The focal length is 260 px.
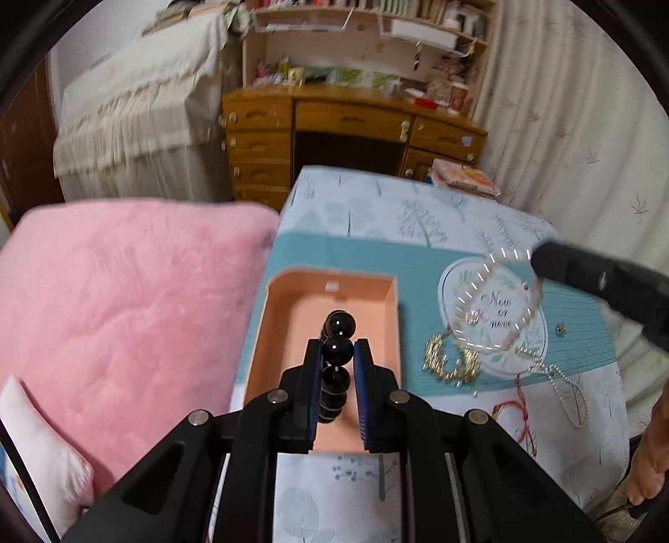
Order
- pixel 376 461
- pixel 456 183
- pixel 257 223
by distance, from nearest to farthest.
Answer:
pixel 376 461 < pixel 257 223 < pixel 456 183

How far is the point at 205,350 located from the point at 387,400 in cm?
39.9

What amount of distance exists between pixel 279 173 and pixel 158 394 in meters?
1.097

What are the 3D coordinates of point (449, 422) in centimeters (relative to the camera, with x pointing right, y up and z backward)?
(3.8, -4.6, -7.0)

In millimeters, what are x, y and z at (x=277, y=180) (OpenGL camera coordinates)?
(-274, 512, -1183)

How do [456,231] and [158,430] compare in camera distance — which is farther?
[456,231]

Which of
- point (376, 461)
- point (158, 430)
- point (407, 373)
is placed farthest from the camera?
point (158, 430)

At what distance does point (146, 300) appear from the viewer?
0.426 m

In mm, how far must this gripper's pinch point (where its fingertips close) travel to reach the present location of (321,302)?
174

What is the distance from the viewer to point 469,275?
1.168ft

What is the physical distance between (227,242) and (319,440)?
0.461 m

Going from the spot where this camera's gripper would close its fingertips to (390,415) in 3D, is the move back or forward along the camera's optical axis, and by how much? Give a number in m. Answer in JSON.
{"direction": "back", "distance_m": 0.053}

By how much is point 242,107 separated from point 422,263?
1054mm

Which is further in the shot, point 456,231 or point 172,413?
point 456,231

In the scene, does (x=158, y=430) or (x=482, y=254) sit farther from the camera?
(x=482, y=254)

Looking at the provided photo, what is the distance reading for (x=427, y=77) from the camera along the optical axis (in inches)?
41.12

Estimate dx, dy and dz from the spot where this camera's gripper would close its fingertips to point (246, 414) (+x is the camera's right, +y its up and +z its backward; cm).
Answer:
(-2.7, -0.6, 6.2)

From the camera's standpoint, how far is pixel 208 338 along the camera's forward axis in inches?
15.99

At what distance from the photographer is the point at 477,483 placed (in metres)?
0.042

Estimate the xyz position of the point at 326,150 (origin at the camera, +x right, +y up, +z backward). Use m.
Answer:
(-0.030, 0.620, -1.091)

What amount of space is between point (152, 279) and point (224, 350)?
0.241 metres

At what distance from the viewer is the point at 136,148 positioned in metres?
0.898

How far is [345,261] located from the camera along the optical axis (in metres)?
0.352

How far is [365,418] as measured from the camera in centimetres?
7.8

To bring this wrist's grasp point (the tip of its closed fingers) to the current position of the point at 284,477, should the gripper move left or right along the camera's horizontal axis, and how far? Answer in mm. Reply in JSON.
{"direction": "left", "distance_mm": 44}

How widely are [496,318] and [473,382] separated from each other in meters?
0.110

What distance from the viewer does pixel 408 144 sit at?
96.8 cm
